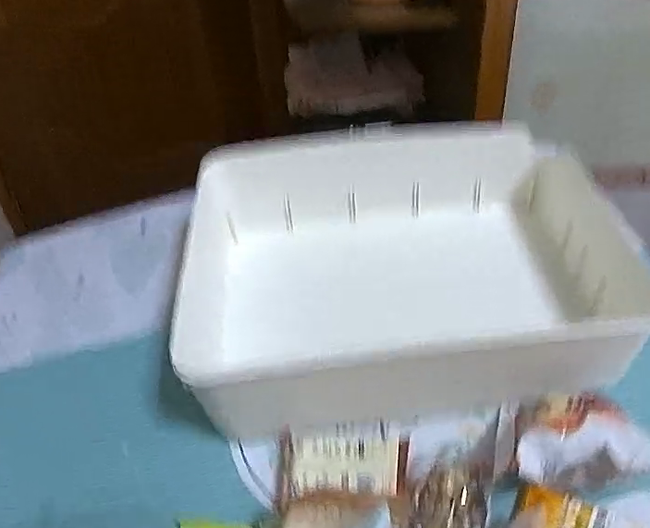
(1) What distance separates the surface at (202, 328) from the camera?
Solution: Maybe 0.40 m.
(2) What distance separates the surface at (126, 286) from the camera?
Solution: Maybe 0.53 m.
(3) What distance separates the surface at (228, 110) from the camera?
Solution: Maybe 1.60 m.
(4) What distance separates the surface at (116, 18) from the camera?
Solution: Maybe 1.35 m.
